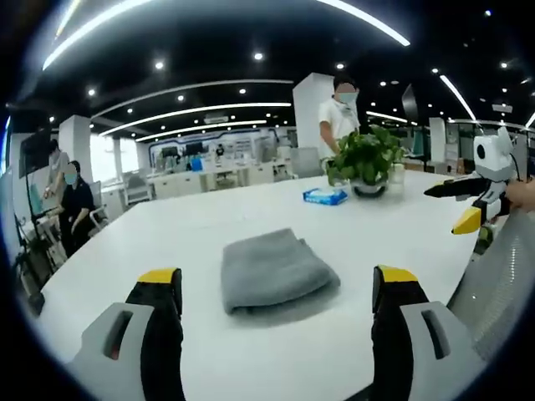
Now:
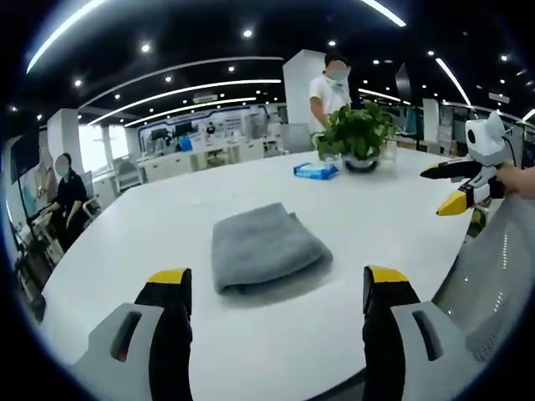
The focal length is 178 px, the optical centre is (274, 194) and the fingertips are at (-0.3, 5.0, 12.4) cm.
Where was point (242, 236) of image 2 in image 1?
[251, 260]
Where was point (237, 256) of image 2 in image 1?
[246, 278]
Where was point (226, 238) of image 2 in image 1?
[236, 261]
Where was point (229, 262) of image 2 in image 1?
[238, 285]
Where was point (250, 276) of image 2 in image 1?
[258, 298]
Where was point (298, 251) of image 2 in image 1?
[306, 275]
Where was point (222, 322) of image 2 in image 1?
[230, 340]
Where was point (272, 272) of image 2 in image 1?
[281, 296]
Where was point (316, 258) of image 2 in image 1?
[324, 283]
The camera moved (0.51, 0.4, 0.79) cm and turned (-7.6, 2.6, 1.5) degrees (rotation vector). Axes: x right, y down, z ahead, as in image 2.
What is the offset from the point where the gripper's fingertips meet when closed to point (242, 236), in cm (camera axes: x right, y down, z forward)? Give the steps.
In image 1: (251, 260)
Lens distortion: small
Corrected for the turn = (251, 260) rotated by (7.6, -2.6, -1.5) degrees = (245, 235)
Disparity in x = 245 − 242 = 3 px, too small to triangulate
Estimated depth ≈ 29.8 cm
Right of the camera ≈ -5.5 cm
Down from the camera ≈ 7.2 cm
Offset = (right, down, depth) − fingertips = (-5.5, 7.2, 29.8) − (-0.3, 5.0, 12.4) = (-5.2, 2.2, 17.4) cm
Between the fingers? no
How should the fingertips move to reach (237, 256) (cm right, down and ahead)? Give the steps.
In image 1: (246, 278)
Lens distortion: small
Corrected for the turn = (246, 278) rotated by (7.6, -2.6, -1.5) degrees = (241, 252)
Disparity in x = 241 − 237 = 4 px, too small to triangulate
Estimated depth ≈ 25.3 cm
Right of the camera ≈ -5.5 cm
Down from the camera ≈ 9.2 cm
Offset = (right, down, depth) − fingertips = (-5.5, 9.2, 25.3) − (-0.3, 5.0, 12.4) = (-5.2, 4.2, 12.9) cm
Between the fingers? no
